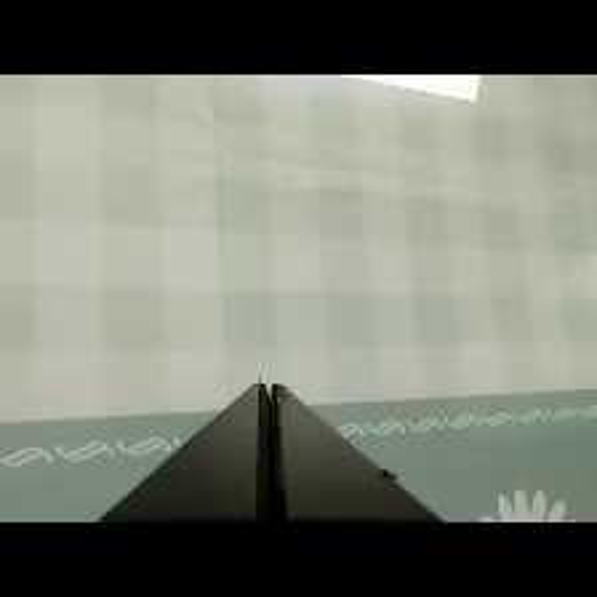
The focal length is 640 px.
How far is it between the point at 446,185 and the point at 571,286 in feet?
0.490

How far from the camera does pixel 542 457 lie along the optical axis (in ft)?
1.676

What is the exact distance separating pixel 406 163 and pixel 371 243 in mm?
77

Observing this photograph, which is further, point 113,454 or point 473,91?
point 473,91

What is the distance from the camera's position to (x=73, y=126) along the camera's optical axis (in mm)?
402

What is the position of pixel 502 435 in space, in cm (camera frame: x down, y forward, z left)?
(9.9, 49.9, -17.5)

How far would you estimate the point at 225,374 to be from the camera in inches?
16.39

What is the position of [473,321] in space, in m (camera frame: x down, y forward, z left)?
(0.010, 0.507, -0.154)

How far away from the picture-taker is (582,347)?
551 millimetres

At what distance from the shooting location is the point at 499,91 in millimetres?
561

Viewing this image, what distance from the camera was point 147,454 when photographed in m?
0.388

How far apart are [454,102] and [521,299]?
0.572ft

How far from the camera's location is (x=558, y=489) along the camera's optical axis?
512 millimetres

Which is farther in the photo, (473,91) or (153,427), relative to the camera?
(473,91)

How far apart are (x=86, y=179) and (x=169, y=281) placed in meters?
0.081

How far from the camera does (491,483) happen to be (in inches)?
19.14

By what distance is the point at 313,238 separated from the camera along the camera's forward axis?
18.10 inches

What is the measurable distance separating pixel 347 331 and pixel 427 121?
0.195 metres

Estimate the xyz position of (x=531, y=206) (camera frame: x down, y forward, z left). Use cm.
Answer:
(-8.9, 55.4, -21.9)

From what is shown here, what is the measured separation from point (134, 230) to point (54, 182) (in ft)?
0.182
